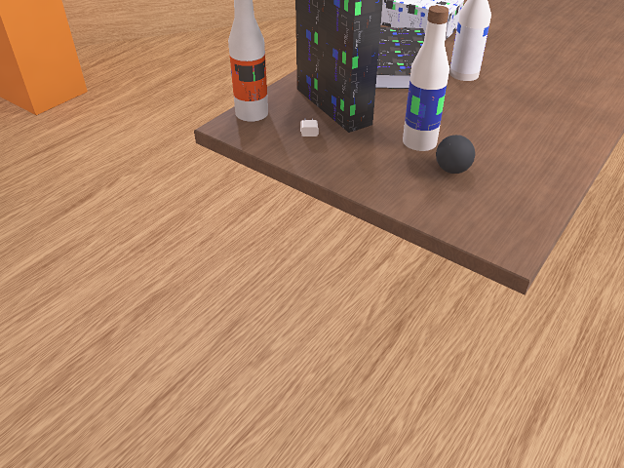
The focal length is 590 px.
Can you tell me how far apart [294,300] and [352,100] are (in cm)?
95.2

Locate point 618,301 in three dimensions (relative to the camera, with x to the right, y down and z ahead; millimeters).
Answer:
(976, 216, 1824)

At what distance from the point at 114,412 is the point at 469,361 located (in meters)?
0.97

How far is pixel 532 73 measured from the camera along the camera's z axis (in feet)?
3.97

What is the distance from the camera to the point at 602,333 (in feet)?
5.67

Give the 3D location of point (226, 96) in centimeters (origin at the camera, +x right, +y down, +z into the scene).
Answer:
(-40.0, -65.0, 278.4)

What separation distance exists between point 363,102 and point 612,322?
1.23 metres

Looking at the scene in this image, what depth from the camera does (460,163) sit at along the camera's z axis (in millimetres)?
905

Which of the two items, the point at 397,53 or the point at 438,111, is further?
the point at 397,53

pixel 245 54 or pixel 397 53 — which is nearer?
pixel 245 54

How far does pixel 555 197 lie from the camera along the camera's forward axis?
89.9 cm

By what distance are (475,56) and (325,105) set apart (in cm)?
33.0

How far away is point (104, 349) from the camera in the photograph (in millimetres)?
1697

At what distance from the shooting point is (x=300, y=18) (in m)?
1.04

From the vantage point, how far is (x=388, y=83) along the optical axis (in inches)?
45.28

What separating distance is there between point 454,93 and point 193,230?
1.19 meters

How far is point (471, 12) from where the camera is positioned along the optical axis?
1.10 meters

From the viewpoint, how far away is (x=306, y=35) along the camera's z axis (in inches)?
41.01

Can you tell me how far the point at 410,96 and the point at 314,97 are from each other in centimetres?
22.1

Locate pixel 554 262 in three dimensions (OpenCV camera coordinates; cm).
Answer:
(82.3, 9.7, 195.5)

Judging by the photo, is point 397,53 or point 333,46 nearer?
point 333,46
